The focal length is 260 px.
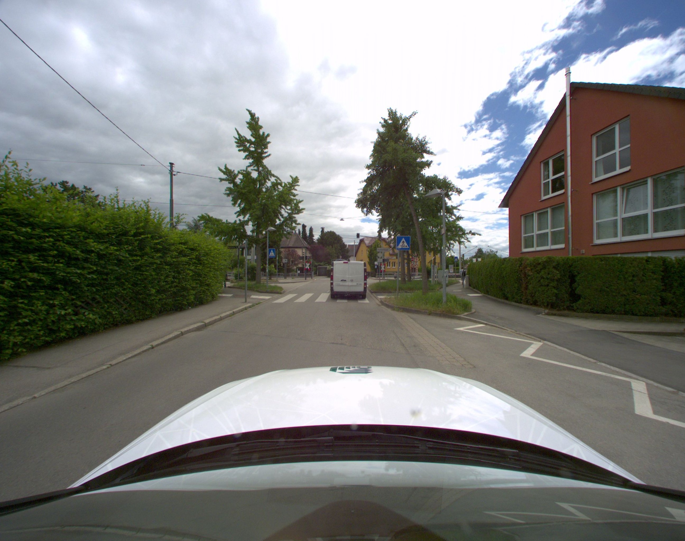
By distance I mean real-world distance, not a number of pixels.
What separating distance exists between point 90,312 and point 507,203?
20.5 m

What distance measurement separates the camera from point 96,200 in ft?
21.6

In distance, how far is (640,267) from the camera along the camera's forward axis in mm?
7916

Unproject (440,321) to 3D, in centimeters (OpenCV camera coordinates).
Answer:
(270, 150, 742)

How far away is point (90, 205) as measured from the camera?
6269 millimetres

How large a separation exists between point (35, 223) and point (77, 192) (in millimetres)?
1182

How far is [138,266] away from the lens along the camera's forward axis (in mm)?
6983

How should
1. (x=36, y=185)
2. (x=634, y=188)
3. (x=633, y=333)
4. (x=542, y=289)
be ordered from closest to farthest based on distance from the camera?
(x=36, y=185) → (x=633, y=333) → (x=542, y=289) → (x=634, y=188)

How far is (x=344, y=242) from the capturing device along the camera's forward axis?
3076 inches

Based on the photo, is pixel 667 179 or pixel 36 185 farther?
pixel 667 179

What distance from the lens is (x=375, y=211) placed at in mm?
11170

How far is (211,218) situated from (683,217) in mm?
25357

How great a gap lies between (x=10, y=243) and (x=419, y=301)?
10.1 metres

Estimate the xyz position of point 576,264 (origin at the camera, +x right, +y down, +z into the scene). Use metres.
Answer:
(7.34, -0.16, 8.20)

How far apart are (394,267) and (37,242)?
215 feet

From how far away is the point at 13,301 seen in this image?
14.6 feet

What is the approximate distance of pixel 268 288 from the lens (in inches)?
655

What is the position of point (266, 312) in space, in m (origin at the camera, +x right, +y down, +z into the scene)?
(-2.90, 1.53, 9.24)

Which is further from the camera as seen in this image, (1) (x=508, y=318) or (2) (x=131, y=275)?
(1) (x=508, y=318)

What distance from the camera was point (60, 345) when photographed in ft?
16.7

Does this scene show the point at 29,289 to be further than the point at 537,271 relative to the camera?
No

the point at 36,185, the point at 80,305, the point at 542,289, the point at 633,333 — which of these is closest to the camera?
the point at 36,185

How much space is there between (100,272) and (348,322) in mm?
6137
